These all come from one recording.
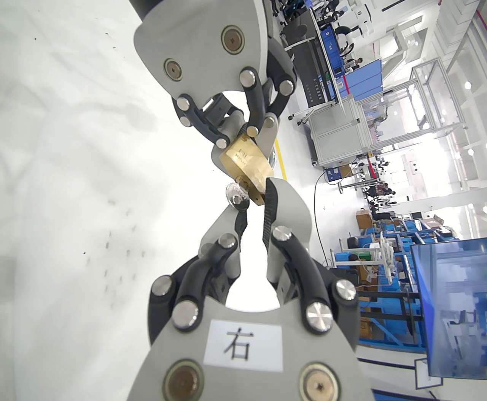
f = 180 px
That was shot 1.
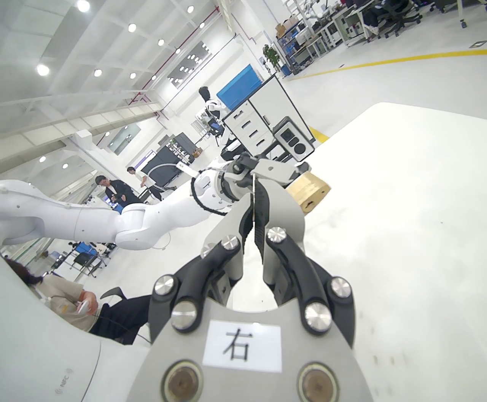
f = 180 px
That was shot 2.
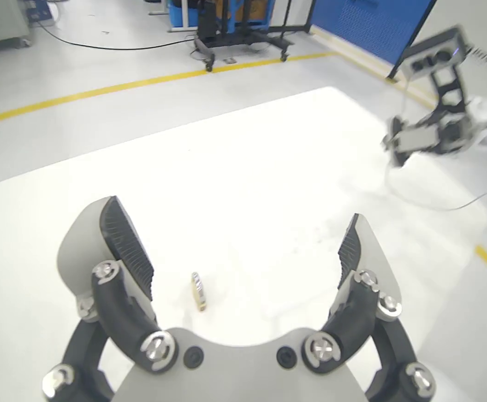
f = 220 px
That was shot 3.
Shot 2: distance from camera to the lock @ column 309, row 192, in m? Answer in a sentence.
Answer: The lock @ column 309, row 192 is at a depth of 0.155 metres.
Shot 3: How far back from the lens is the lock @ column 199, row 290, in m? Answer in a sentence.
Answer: Seen from the camera, the lock @ column 199, row 290 lies at a depth of 0.298 metres.
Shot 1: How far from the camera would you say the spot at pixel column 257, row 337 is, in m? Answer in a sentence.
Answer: The camera is separated from the spot at pixel column 257, row 337 by 0.055 metres.
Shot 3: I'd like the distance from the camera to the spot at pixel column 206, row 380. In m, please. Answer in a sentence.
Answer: Looking through the camera, the spot at pixel column 206, row 380 is about 0.054 metres away.
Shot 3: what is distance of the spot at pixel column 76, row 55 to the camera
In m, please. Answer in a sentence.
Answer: The camera sees the spot at pixel column 76, row 55 at a depth of 1.922 metres.
